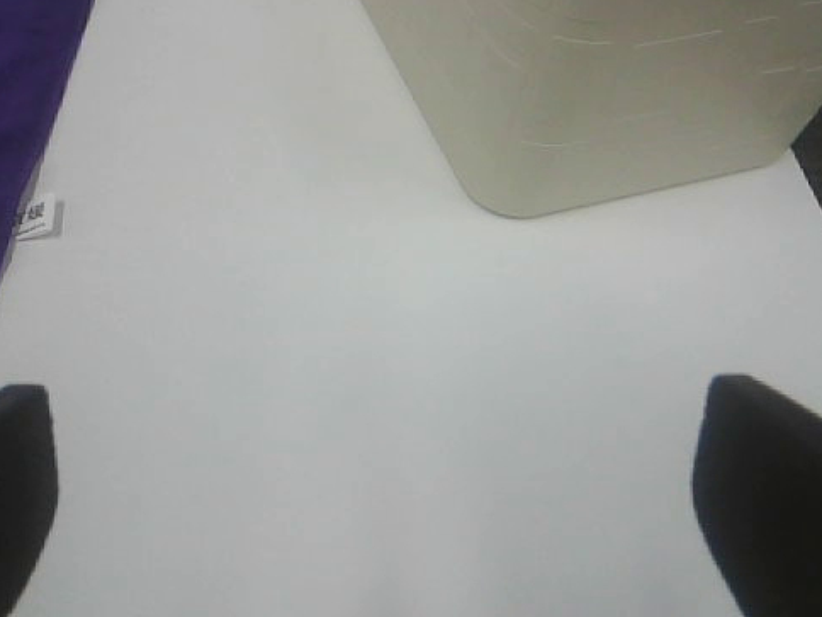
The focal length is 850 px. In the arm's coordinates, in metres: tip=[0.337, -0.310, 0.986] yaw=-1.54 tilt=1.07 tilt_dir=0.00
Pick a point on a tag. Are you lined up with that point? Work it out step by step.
Tag: pixel (34, 218)
Going straight down, the gripper lands: below the image
Offset right in the image ~ -0.152 m
Offset up in the image ~ 0.229 m
Image right, in the arm's axes = (cos(yaw), sin(yaw)) = (cos(-1.54), sin(-1.54)) = (0.031, -1.000)
Image up, in the arm's axes = (-sin(yaw), cos(yaw)) = (1.000, 0.031)
Move = offset right * image right + offset up * image up = -0.152 * (0.031, -1.000) + 0.229 * (1.000, 0.031) = (0.224, 0.159) m
Goal = tip + move = (0.337, -0.310) + (0.224, 0.159) = (0.561, -0.151) m
Distance to move = sqrt(0.224**2 + 0.159**2) = 0.275 m
Lined up (within 0.02 m)? 0.275 >= 0.02, so no
